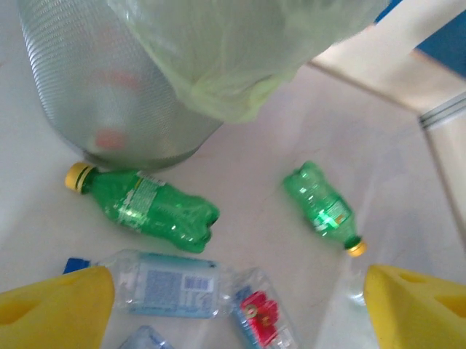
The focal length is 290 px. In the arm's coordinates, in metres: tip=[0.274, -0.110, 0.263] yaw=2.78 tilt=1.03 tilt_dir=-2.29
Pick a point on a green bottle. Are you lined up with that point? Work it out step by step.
Green bottle: pixel (138, 201)
Where the gripper would land if it went straight down: (124, 307)
Error right in the picture: about -0.004 m
Error up in the picture: about 0.095 m
Picture right, in the arm's axes = (cos(yaw), sin(yaw)) = (cos(2.78), sin(2.78)) = (-0.935, 0.354)
Picture up, in the arm's axes = (-sin(yaw), cos(yaw)) = (-0.354, -0.935)
Move = error right * picture right + error up * picture up = -0.004 * (-0.935, 0.354) + 0.095 * (-0.354, -0.935) = (-0.030, -0.090) m
Goal = tip + move = (0.274, -0.110) + (-0.030, -0.090) = (0.244, -0.200) m
Distance to move = sqrt((-0.030)^2 + (-0.090)^2) = 0.095 m
Lined up (within 0.02 m)? 0.095 >= 0.02, so no
